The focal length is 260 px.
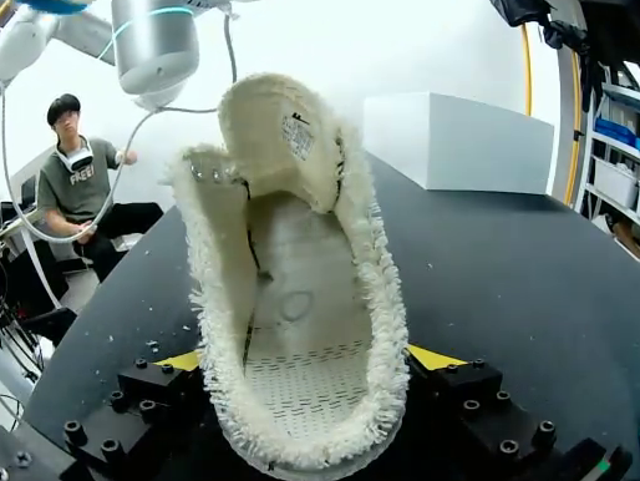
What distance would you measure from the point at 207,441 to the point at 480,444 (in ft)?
0.338

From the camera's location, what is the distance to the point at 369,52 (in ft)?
3.937

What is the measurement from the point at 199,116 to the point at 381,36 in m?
1.151

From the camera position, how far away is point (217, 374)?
0.218 ft

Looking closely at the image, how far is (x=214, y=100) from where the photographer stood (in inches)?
50.00

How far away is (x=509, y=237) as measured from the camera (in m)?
0.227

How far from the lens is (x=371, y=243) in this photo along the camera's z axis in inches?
3.74

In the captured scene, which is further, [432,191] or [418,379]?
[432,191]

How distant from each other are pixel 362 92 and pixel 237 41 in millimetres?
782

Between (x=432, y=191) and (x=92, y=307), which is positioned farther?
(x=432, y=191)

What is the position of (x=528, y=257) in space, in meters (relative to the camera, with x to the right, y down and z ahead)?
(0.198, 0.012, 0.191)

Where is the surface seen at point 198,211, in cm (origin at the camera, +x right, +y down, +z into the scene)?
(-5.2, -1.3, 10.4)

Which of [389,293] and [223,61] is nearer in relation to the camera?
[389,293]

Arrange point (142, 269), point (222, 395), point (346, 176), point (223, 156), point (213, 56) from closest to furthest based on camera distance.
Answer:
point (222, 395)
point (346, 176)
point (223, 156)
point (142, 269)
point (213, 56)

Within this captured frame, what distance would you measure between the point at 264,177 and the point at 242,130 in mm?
38

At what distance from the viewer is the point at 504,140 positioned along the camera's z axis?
321mm

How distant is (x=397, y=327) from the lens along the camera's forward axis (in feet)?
0.245

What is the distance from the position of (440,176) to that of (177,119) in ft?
5.028

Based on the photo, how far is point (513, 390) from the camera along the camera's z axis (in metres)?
0.089

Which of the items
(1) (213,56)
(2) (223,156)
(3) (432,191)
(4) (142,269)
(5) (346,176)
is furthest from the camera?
(1) (213,56)

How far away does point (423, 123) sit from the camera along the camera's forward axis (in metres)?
0.326

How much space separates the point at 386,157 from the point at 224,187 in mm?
431

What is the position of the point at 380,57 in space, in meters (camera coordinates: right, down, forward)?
(0.348, -1.049, 1.214)
